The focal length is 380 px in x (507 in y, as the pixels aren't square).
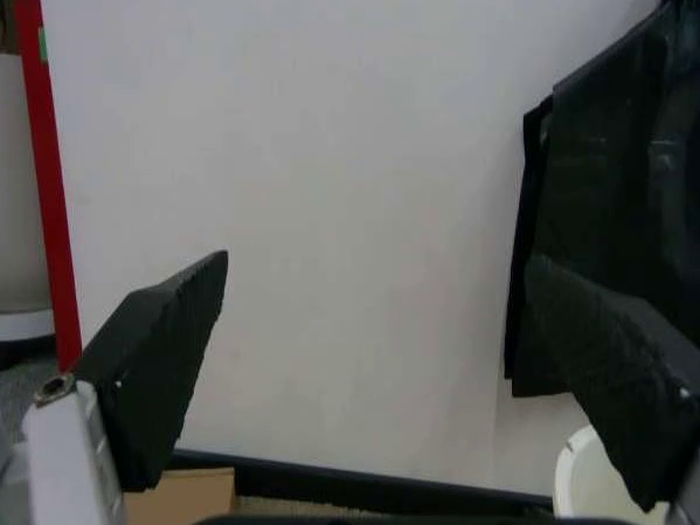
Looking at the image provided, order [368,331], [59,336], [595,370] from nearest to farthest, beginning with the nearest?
[595,370]
[368,331]
[59,336]

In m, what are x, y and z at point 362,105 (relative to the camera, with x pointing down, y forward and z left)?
(-0.143, 0.462, -0.016)

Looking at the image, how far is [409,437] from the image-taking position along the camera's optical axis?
1.815 feet

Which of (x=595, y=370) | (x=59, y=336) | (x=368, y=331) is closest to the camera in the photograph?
(x=595, y=370)

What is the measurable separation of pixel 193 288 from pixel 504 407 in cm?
52.9

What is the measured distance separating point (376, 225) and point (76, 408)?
17.13 inches

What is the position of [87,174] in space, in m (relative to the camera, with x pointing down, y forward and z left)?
(-0.087, 0.493, 0.350)

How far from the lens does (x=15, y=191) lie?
2.241 ft

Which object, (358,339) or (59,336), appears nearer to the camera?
(358,339)

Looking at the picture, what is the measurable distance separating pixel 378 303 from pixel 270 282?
0.148 m

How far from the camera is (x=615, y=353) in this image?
8.6 centimetres

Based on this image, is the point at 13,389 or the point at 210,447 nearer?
the point at 210,447

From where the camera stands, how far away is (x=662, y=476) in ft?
0.252

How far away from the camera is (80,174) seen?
0.494m

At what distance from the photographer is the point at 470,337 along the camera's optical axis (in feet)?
1.695

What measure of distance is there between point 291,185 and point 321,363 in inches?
7.52

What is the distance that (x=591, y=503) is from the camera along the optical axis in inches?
12.84

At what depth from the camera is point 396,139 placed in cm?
46.9

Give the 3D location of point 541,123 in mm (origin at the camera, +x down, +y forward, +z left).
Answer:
(-117, 427, -216)

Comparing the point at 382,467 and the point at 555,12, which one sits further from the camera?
the point at 382,467

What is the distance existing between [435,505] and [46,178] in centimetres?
76.0

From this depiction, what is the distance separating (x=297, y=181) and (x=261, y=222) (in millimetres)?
64

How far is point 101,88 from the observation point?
46.9 cm
